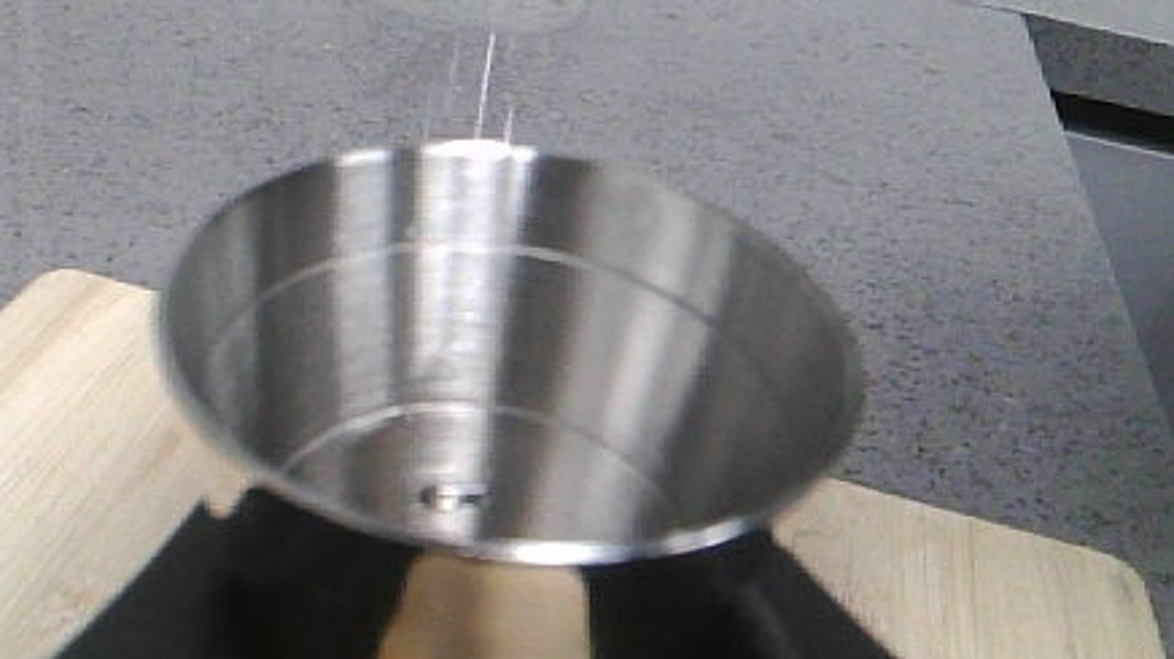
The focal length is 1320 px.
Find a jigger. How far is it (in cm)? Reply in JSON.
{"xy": [507, 383], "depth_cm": 11.8}
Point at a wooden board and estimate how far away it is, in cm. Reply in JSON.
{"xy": [22, 485], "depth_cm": 28.4}
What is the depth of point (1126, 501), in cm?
36.5
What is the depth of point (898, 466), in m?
0.363
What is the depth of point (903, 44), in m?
0.666
